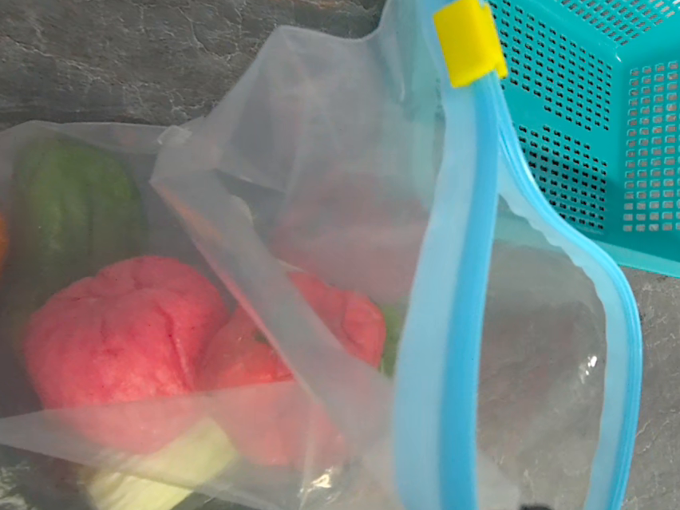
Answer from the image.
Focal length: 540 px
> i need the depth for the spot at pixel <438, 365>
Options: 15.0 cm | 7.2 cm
7.2 cm
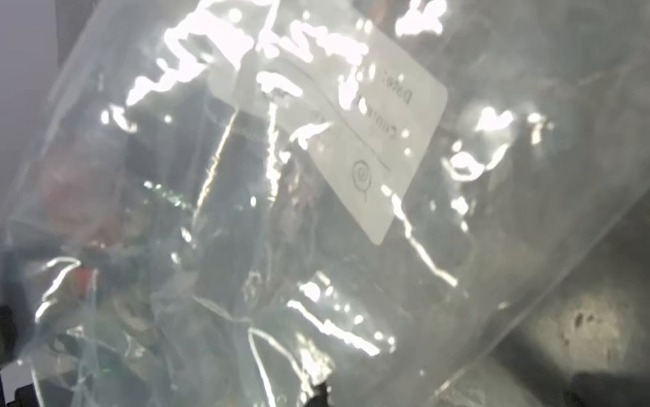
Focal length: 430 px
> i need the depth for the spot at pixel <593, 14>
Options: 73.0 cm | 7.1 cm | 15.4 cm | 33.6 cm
7.1 cm
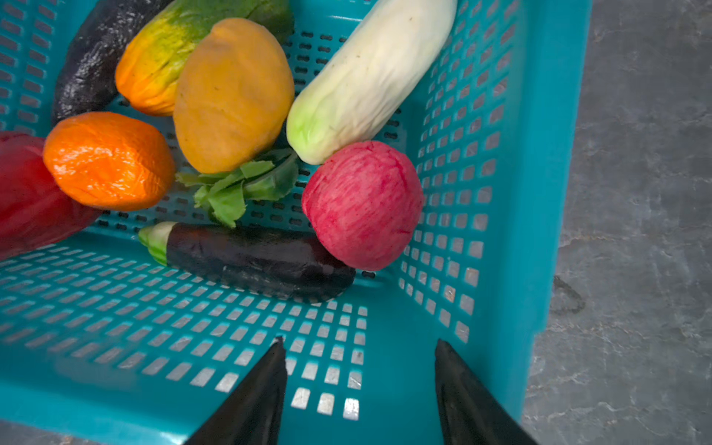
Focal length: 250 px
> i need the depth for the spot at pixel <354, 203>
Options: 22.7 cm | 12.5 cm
12.5 cm
